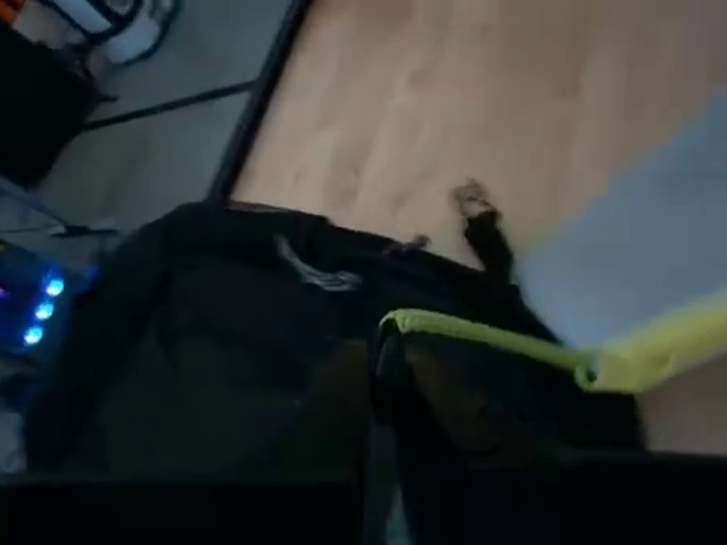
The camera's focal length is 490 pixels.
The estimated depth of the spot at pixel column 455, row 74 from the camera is 46.6 cm.
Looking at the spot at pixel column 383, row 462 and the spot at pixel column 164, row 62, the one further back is the spot at pixel column 164, row 62.
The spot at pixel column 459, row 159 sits 42.2 cm from the camera.
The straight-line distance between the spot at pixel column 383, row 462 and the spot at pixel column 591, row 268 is 17.4 cm.
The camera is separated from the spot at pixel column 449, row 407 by 7.1 cm.
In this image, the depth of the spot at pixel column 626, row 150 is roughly 35.5 cm.
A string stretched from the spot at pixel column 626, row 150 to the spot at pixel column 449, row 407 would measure 34.6 cm.
